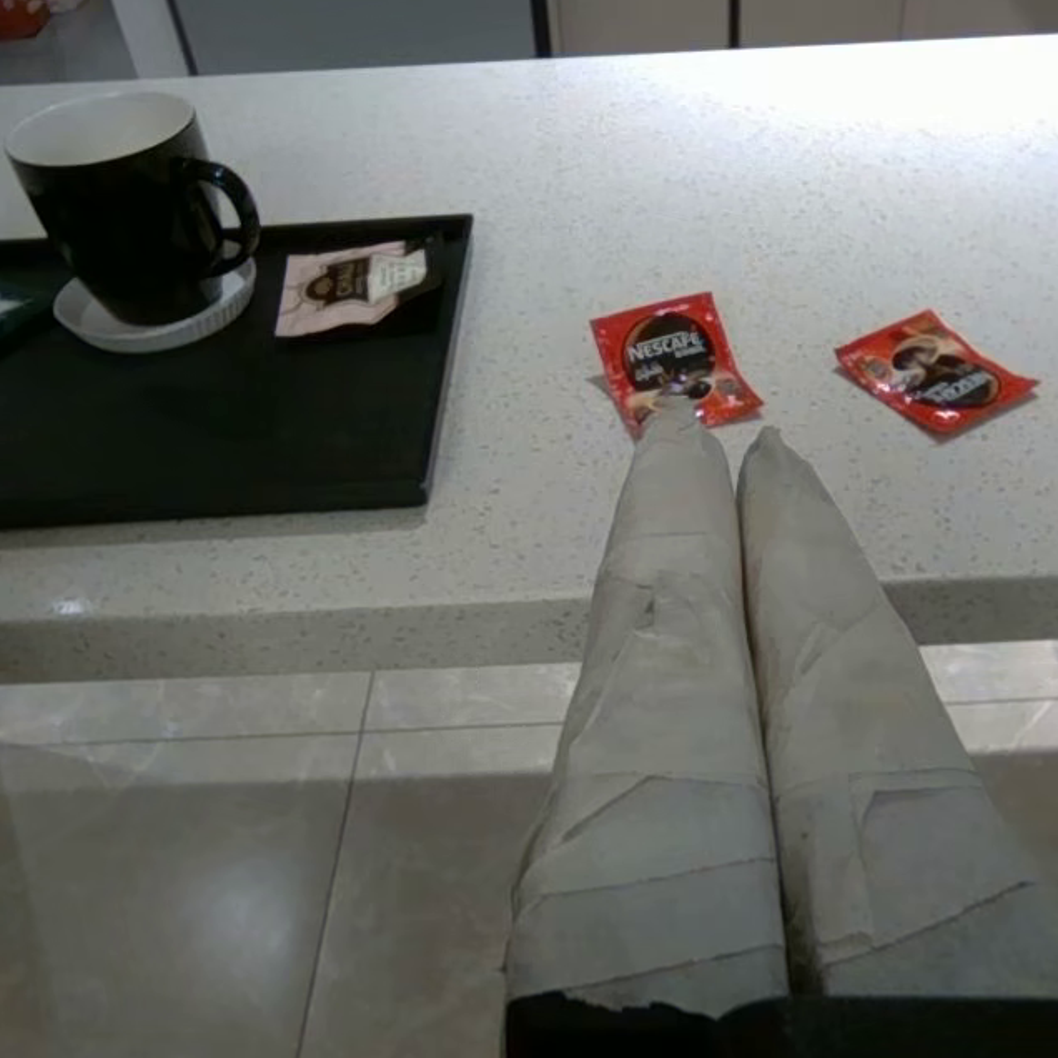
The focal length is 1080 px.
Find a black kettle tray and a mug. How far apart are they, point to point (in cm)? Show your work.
Black kettle tray: pixel (62, 433), depth ≈ 50.8 cm
Mug: pixel (122, 180), depth ≈ 50.5 cm
Offset in the image plane ≈ 12.3 cm
Depth offset = 50.8 - 50.5 = 0.3 cm
Straight-line distance = sqrt(offset in the image plane^2 + depth offset^2) = sqrt(12.3^2 + 0.3^2) = 12.3 cm
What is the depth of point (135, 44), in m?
1.984
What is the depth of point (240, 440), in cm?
50.0
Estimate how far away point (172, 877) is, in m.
1.292
